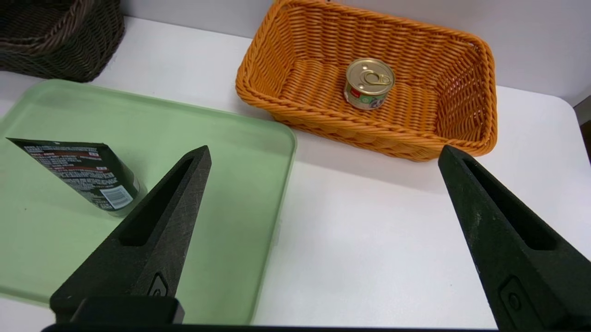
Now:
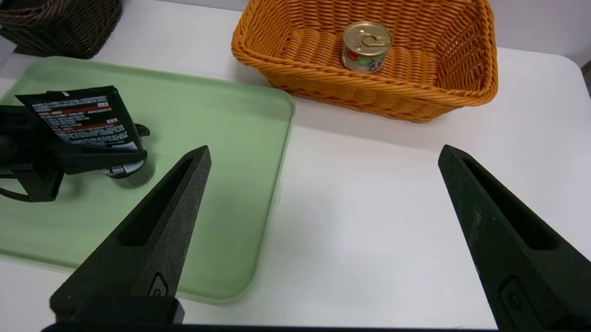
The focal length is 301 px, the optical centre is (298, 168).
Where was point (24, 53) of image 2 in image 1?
[23, 73]
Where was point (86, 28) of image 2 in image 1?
[88, 53]
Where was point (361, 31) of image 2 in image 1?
[364, 68]
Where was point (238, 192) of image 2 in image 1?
[237, 230]
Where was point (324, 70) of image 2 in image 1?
[328, 114]
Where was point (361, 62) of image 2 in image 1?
[363, 100]
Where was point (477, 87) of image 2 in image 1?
[477, 136]
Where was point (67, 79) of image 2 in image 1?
[66, 103]
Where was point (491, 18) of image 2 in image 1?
[491, 65]
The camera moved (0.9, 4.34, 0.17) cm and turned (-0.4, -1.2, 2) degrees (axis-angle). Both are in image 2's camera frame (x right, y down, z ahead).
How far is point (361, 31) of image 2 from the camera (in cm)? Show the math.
Same point in image 1: (364, 68)
Lens distortion: small
Without the rotation = (364, 68) rotated by (0.4, 1.2, -2) degrees = (367, 63)
Parallax in y = 63 − 31 = 32 px
Pixels from centre = 63 − 168 = -105 px
Depth = (focal length × move down − pixels from centre × move ahead) / parallax = (301 × 4.34 − (-105) × 0.17) / 32 = (1306.34 − (-17.85)) / 32 = 1324.19 / 32 = 41.4 cm
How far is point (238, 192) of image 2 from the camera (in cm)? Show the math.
Same point in image 1: (237, 230)
Lens distortion: small
Without the rotation = (237, 230) rotated by (0.4, 1.2, -2) degrees = (246, 230)
Parallax in y = 230 − 192 = 38 px
Pixels from centre = 230 − 168 = 62 px
Depth = (focal length × move down − pixels from centre × move ahead) / parallax = (301 × 4.34 − 62 × 0.17) / 38 = (1306.34 − 10.54) / 38 = 1295.8 / 38 = 34.1 cm
